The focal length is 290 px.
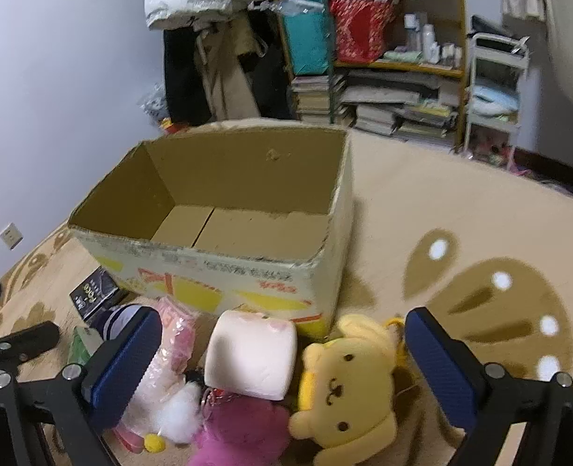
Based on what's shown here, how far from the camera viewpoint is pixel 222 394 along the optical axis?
0.535ft

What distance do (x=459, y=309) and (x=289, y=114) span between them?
116.3 cm

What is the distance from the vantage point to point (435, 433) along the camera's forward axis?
0.151 metres

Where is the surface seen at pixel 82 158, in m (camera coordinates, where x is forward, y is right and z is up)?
(1.004, -0.888, 0.320)

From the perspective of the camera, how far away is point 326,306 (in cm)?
19.8

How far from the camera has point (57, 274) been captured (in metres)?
0.335

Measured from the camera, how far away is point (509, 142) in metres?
0.910

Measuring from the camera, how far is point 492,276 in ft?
0.745

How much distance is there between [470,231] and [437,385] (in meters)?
0.255

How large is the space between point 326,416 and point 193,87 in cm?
119.4

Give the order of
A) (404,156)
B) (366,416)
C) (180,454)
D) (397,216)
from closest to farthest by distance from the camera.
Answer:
(366,416) → (180,454) → (397,216) → (404,156)

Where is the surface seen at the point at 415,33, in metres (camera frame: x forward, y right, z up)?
(0.770, 0.460, 0.700)

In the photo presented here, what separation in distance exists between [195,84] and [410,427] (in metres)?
1.229

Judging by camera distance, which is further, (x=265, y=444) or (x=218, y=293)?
(x=218, y=293)

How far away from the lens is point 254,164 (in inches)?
11.34

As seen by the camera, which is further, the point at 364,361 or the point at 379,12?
the point at 379,12

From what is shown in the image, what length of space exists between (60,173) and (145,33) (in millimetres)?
736

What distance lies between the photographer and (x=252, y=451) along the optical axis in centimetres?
14.9

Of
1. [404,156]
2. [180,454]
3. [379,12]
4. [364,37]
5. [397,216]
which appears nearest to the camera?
[180,454]

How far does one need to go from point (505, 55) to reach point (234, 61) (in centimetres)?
99.4

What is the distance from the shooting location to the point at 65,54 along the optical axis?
750 millimetres

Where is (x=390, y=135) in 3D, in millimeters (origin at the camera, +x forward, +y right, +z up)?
(1033, 405, 378)
